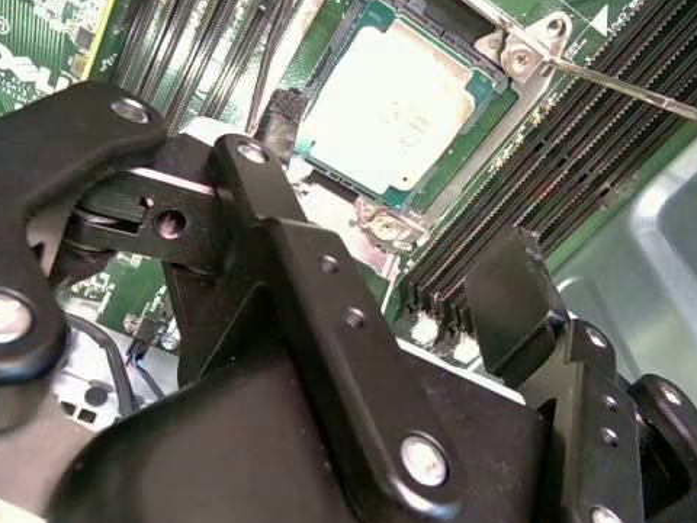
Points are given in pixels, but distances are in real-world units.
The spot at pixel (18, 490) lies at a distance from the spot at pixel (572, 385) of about 8.3cm.
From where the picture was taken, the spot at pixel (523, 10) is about 16.8cm away.
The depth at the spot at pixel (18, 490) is 5.7cm.
